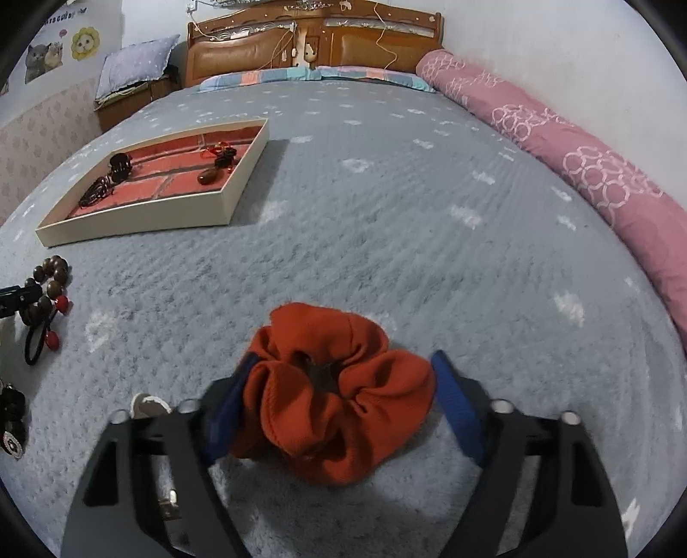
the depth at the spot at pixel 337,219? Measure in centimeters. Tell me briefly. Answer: Around 22.2 centimeters.
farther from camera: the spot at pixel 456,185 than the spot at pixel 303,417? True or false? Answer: true
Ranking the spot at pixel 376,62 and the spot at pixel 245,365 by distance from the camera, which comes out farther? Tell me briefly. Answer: The spot at pixel 376,62 is the more distant one.
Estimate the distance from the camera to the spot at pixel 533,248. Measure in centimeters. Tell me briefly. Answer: Its depth is about 21.6 centimeters.
